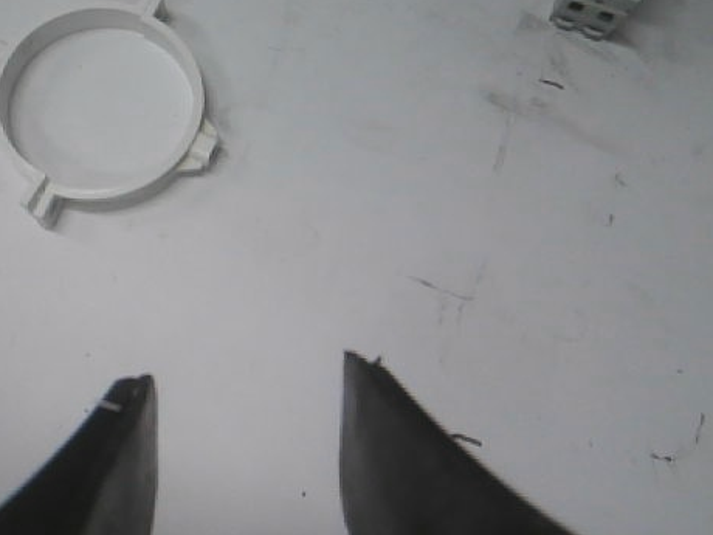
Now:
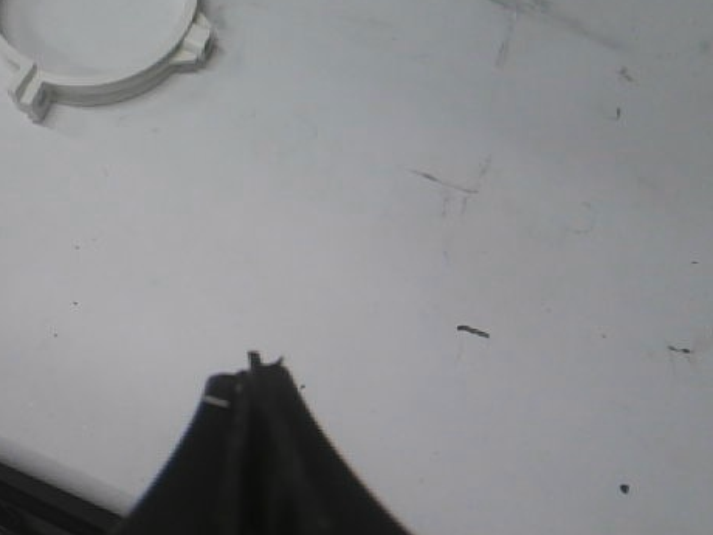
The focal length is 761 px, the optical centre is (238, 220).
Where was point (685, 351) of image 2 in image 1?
[667, 459]
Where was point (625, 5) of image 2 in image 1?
[621, 107]
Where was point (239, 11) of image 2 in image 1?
[244, 112]
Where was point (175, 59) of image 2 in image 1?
[183, 167]
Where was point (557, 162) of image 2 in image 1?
[551, 270]
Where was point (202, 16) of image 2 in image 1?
[208, 123]
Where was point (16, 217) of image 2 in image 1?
[29, 326]
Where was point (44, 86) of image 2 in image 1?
[56, 198]
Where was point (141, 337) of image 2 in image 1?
hidden
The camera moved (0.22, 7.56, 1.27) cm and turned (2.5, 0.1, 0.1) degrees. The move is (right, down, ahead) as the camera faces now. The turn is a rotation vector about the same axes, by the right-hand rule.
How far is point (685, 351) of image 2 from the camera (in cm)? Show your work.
Match in image 1: (667, 459)
Lens distortion: small
With the camera's turn undone = (667, 459) rotated by (-2.5, -0.1, -0.1) degrees = (672, 495)
Shift in y = 495 - 351 = 144 px
Pixels from centre = 495 - 220 = 275 px
Depth = (focal length · move down - pixels from centre · move ahead) / shift = (761 · 7.56 - 275 · 1.27) / 144 = (5753.16 - 349.25) / 144 = 5403.91 / 144 = 37.5 cm
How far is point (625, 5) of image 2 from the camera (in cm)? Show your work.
Match in image 1: (621, 107)
Lens distortion: small
With the camera's turn undone = (621, 107) rotated by (-2.5, -0.1, -0.1) degrees = (617, 140)
Shift in y = 140 - 5 = 135 px
Pixels from centre = 140 - 220 = -80 px
Depth = (focal length · move down - pixels from centre · move ahead) / shift = (761 · 7.56 - (-80) · 1.27) / 135 = (5753.16 - (-101.6)) / 135 = 5854.76 / 135 = 43.4 cm
